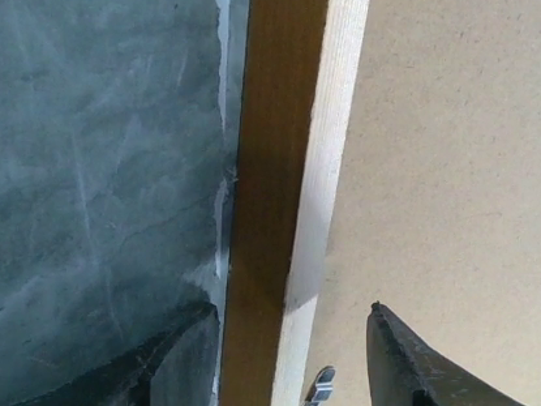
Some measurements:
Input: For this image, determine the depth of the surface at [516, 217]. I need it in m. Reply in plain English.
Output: In camera coordinates, the surface at [516, 217] has a depth of 0.210 meters.
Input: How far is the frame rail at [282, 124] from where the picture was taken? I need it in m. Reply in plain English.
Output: The range from the camera to the frame rail at [282, 124] is 0.126 meters.
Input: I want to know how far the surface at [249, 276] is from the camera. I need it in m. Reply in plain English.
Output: In camera coordinates, the surface at [249, 276] has a depth of 0.146 meters.
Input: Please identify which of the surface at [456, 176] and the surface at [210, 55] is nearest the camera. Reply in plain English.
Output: Of the surface at [210, 55] and the surface at [456, 176], the one nearer the lens is the surface at [210, 55].
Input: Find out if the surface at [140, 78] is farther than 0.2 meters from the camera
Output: No
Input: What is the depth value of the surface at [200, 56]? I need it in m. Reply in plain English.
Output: The surface at [200, 56] is at a depth of 0.118 meters.
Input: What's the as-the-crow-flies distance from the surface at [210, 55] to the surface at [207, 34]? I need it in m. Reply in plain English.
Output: Between the surface at [210, 55] and the surface at [207, 34], the distance is 0.004 meters.
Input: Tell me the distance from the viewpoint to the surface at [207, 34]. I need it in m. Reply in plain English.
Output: Relative to the camera, the surface at [207, 34] sits at a depth of 0.117 meters.
